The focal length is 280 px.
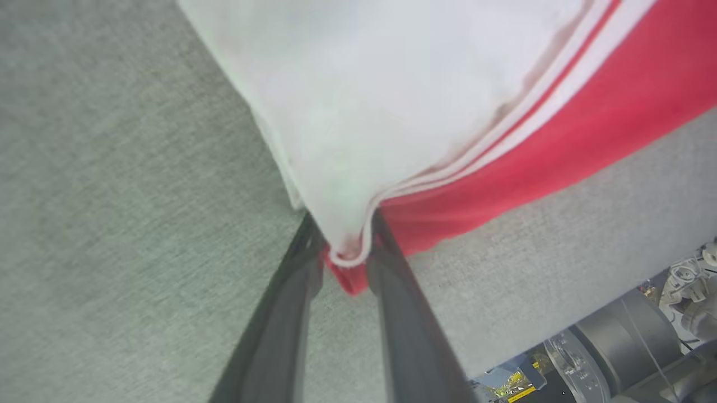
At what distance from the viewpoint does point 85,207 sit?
0.263 ft

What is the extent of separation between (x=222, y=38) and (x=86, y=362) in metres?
0.141

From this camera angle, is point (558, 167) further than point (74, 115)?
Yes

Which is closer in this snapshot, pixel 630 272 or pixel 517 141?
pixel 517 141

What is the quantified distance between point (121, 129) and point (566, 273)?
18.7cm

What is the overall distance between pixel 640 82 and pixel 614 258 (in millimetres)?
91

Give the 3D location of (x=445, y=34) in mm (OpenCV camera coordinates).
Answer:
(23, -42, 71)

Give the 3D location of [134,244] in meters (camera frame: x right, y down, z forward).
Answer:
(-0.073, 0.017, 0.087)

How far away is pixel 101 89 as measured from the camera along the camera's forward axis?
0.225 feet

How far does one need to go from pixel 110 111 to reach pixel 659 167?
0.200 m

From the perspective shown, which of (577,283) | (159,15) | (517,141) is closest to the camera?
(159,15)

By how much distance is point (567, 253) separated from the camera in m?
0.125

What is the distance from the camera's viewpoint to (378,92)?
0.077 metres

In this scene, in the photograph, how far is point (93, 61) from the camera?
0.066m

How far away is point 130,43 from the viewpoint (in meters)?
0.065

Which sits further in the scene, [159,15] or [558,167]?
[558,167]

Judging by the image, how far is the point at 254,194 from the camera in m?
0.086

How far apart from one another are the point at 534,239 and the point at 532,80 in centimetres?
7.0

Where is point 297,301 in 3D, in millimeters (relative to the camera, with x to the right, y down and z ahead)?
(-15, 26, 66)

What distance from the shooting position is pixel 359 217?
3.57 inches

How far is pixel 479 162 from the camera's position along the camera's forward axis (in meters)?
0.092

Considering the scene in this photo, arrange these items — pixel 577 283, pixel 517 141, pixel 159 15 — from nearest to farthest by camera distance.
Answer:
pixel 159 15 < pixel 517 141 < pixel 577 283

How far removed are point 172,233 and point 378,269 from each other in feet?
0.223
